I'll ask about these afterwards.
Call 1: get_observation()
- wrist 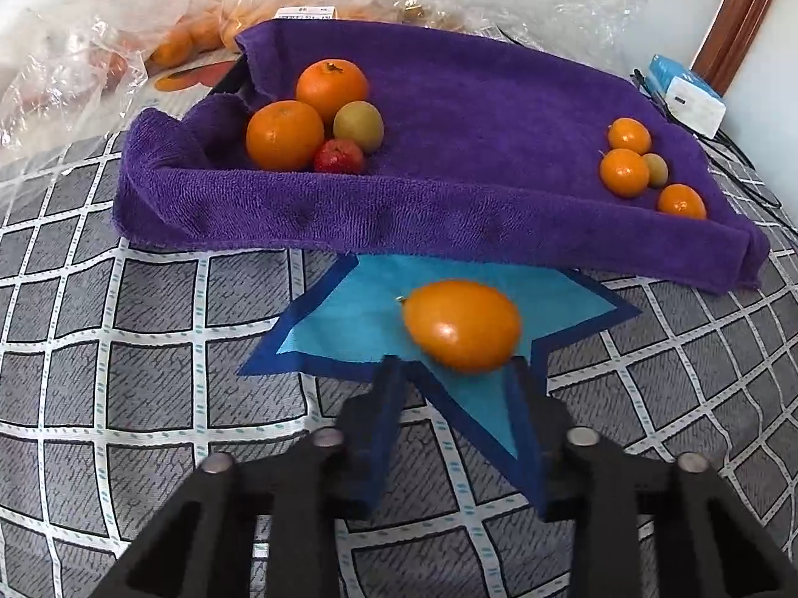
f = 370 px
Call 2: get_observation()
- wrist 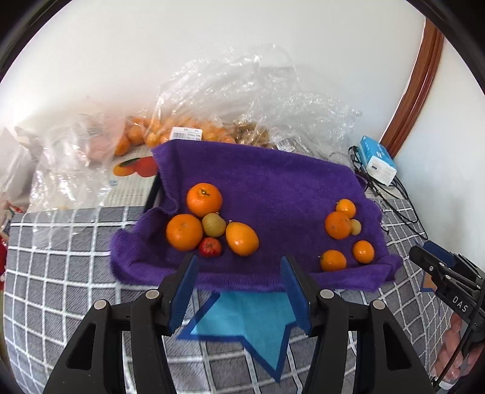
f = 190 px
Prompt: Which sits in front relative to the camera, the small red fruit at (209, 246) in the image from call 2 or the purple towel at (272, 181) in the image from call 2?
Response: small red fruit

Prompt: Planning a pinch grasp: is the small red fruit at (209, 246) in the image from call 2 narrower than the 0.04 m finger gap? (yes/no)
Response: yes

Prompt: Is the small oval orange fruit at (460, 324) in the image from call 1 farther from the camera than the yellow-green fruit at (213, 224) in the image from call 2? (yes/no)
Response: no

